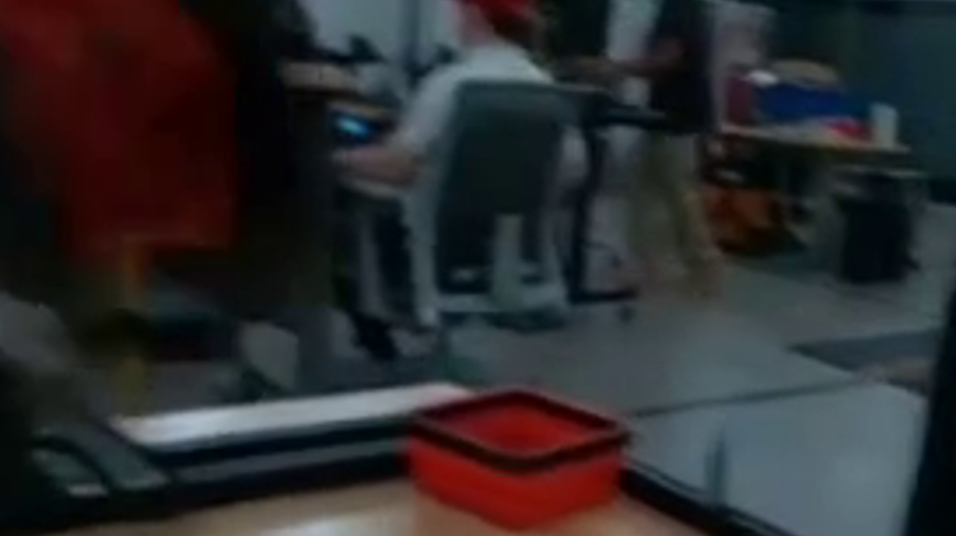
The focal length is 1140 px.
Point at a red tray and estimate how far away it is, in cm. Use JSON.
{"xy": [492, 471], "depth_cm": 68.8}
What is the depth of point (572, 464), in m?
0.71
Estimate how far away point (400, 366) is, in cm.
321.9
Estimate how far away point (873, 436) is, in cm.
368.9
